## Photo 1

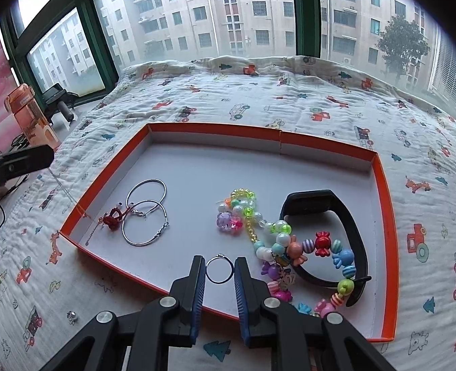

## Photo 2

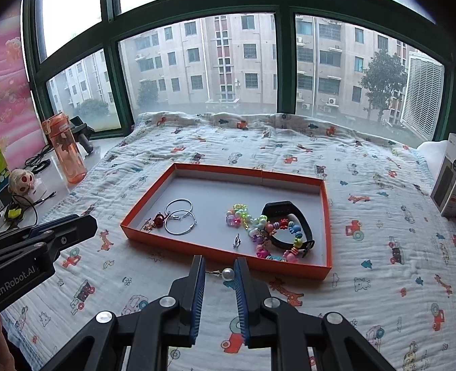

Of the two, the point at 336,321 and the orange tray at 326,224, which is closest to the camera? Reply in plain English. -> the point at 336,321
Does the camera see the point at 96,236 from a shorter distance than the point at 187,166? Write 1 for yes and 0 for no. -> 1
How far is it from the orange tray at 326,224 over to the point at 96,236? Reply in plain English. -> I get 37.9 cm.
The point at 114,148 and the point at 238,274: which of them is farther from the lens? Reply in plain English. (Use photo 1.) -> I think the point at 114,148.
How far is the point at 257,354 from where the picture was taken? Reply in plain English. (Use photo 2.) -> The point at 257,354 sits about 15.6 cm away.
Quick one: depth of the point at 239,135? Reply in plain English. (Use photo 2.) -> About 58.7 cm.
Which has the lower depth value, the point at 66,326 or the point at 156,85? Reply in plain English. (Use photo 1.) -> The closer one is the point at 66,326.
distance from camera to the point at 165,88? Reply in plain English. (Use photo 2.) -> 66.8 cm, roughly.
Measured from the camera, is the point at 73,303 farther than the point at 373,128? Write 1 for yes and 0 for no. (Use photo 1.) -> 0
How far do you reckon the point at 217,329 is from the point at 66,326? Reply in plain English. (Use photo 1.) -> roughly 14.9 cm
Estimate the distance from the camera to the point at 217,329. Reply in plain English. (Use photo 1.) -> Roughly 12.0 cm.
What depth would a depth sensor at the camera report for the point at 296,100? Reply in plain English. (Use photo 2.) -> Depth: 58.4 cm.
